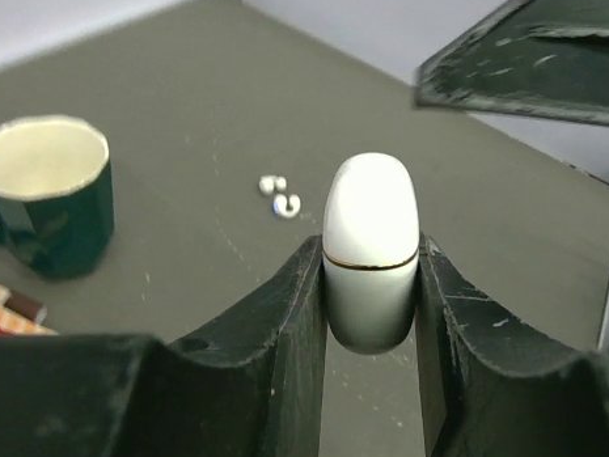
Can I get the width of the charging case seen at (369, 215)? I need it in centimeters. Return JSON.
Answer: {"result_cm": 2.2}
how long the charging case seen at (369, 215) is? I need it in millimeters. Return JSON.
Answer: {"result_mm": 49}
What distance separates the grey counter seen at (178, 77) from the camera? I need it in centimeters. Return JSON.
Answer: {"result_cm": 64.6}
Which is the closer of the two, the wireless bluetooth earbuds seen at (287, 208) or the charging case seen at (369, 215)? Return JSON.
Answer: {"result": "charging case"}
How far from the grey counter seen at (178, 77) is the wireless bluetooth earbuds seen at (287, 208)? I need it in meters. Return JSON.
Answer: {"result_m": 0.255}
